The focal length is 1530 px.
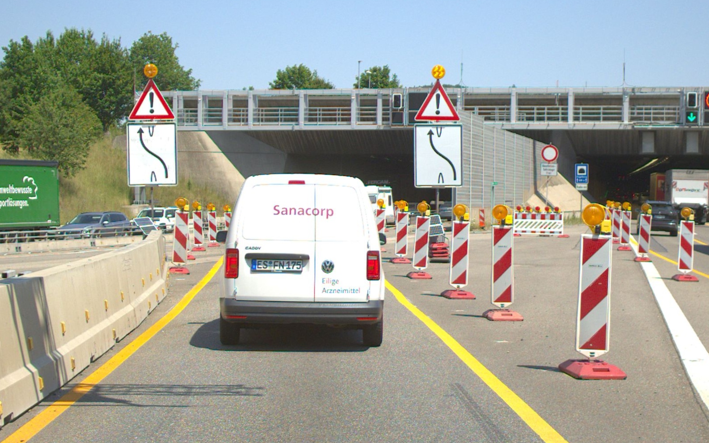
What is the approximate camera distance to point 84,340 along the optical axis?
13397 millimetres

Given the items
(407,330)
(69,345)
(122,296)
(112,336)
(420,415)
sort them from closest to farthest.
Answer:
(420,415) < (69,345) < (112,336) < (122,296) < (407,330)

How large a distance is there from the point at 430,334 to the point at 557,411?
266 inches

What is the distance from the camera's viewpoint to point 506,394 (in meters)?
12.2

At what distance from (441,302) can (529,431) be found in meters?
13.4

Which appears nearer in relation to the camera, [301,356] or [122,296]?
[301,356]

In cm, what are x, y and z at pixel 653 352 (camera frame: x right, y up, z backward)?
(315, -137, -1614)

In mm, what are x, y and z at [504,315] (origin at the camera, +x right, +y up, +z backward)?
(1995, -1241, -20401)

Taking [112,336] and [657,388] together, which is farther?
[112,336]

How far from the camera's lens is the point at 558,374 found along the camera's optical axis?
45.4 feet

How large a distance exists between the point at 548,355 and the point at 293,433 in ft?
19.7

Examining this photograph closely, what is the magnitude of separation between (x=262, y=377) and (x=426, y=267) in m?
18.3

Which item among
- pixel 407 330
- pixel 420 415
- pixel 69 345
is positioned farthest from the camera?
pixel 407 330

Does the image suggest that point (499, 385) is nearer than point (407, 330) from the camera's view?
Yes

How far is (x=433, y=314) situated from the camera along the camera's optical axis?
68.3 feet

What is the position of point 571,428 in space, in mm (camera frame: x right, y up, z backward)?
(1492, -1407, -10490)

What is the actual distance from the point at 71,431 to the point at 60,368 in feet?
6.17

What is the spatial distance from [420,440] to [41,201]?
65563mm

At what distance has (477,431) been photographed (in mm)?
10291

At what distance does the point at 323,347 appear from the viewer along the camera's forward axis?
16.2 m

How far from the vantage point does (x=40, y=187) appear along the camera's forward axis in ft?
241

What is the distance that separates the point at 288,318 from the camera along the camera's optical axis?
15277 mm

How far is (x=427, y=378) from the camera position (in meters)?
13.3
